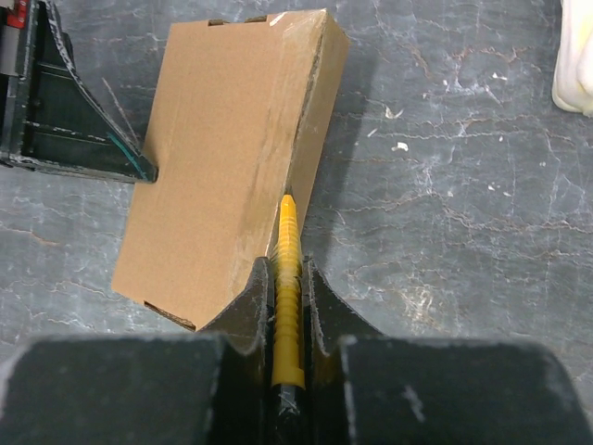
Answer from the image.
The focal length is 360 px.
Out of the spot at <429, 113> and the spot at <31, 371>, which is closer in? The spot at <31, 371>.
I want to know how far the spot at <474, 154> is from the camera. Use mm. 242 millimeters.
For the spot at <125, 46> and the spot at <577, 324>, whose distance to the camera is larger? The spot at <125, 46>.
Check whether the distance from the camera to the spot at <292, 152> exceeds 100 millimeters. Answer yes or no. Yes.
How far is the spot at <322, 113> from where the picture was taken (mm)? 213 millimeters.
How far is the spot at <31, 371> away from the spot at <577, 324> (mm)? 284 millimeters.
